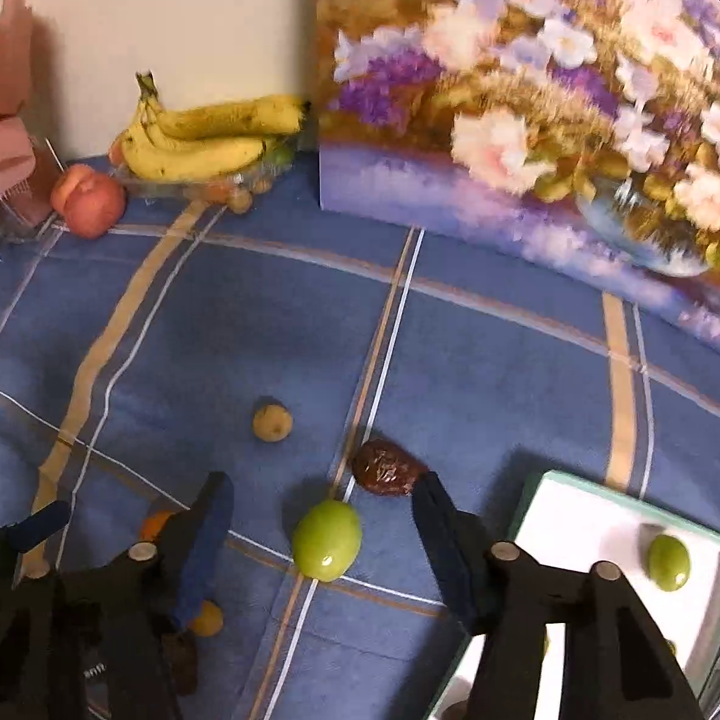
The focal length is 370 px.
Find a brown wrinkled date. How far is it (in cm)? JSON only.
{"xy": [383, 466], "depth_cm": 21.5}
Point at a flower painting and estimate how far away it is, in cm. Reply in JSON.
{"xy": [518, 110], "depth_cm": 19.0}
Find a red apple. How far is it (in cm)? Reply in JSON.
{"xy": [97, 200], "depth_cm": 31.7}
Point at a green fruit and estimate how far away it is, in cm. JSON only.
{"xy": [326, 543], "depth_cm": 19.4}
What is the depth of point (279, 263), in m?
0.306
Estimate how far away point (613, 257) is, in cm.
24.5
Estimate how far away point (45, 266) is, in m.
0.348
